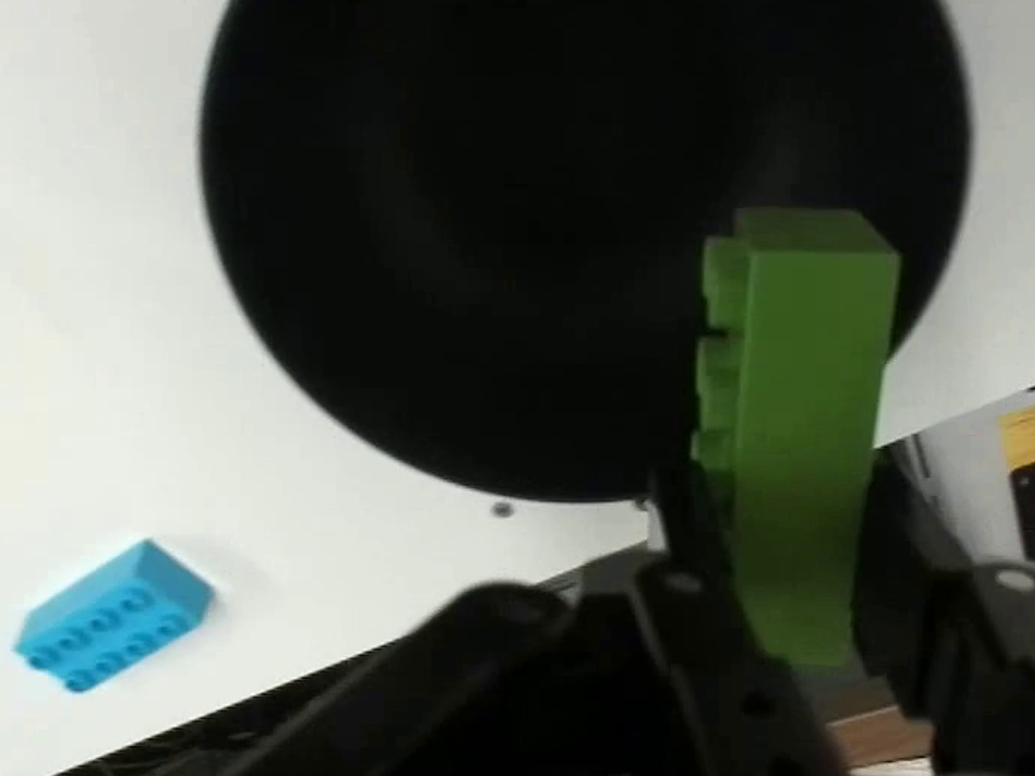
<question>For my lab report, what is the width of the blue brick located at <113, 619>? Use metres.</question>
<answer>roughly 0.03 metres</answer>
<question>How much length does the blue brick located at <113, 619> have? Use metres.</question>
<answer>It measures roughly 0.07 metres.</answer>
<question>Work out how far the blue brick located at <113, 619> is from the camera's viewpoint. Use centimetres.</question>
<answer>Roughly 38 centimetres from the viewpoint.</answer>
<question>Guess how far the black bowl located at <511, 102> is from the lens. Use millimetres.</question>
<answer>Close to 291 millimetres.</answer>
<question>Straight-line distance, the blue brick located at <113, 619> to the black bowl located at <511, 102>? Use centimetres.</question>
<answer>I get 22 centimetres.</answer>
